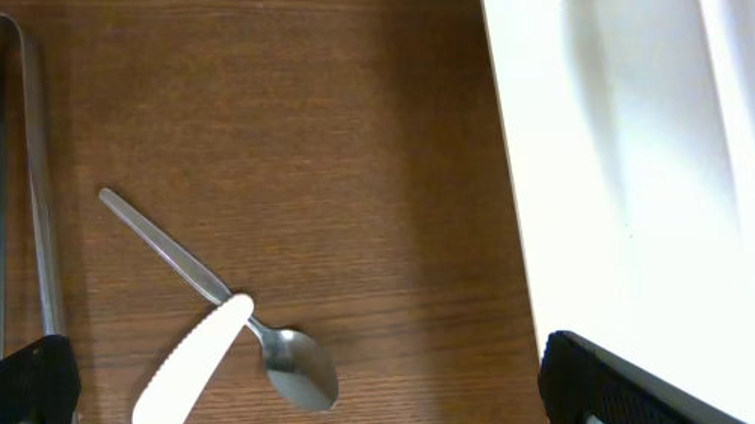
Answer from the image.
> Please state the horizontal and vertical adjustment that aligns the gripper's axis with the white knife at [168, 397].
6.3cm to the left, then 10.7cm down
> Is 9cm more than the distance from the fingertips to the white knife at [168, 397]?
no
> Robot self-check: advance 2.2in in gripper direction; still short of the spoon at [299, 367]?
yes
